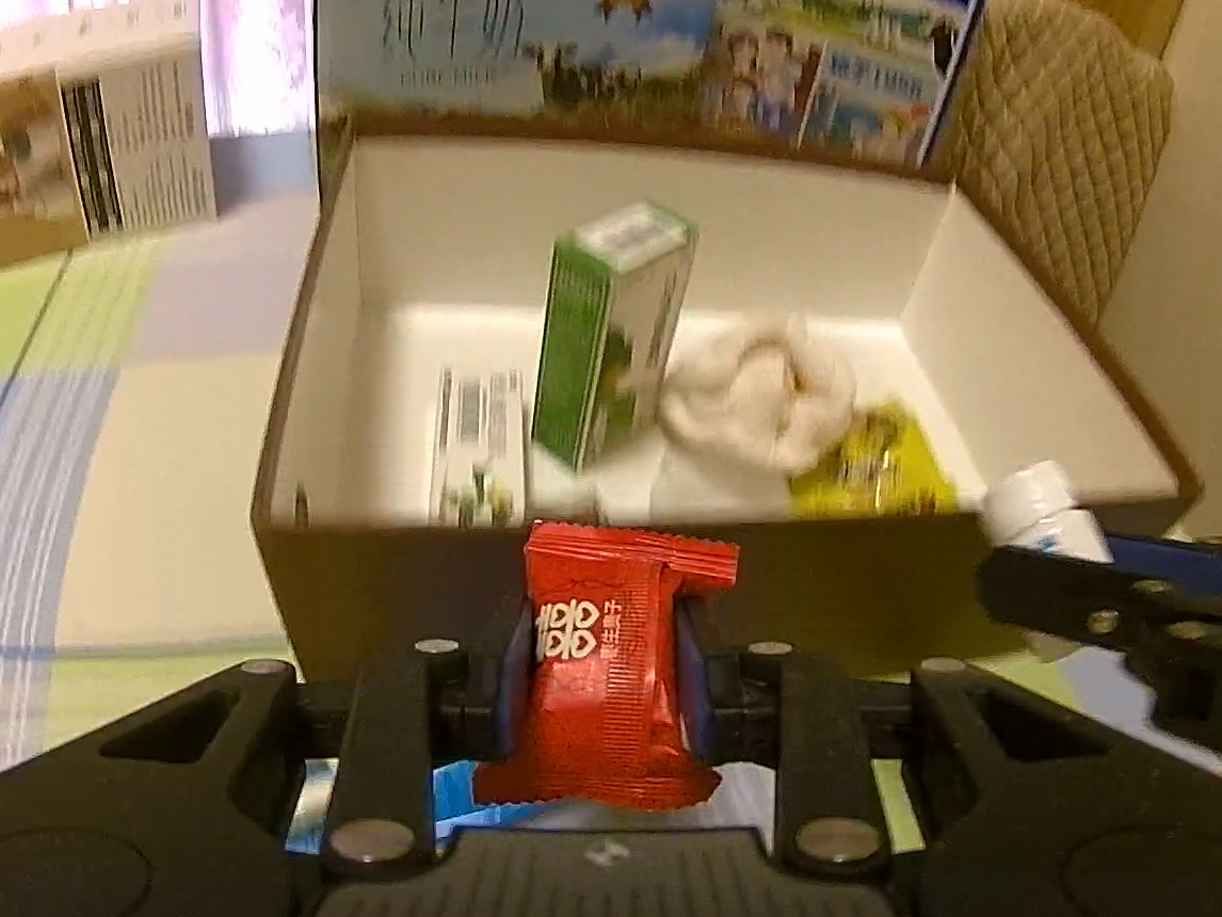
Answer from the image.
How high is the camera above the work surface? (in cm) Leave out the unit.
28.0
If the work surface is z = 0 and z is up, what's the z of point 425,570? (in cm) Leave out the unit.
10.0
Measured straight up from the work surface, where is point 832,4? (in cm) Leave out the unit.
15.7
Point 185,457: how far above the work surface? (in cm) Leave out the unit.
0.0
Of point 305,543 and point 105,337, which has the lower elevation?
point 105,337
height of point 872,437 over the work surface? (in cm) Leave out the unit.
1.8
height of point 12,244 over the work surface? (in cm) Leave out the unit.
2.1
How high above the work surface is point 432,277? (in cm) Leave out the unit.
2.3
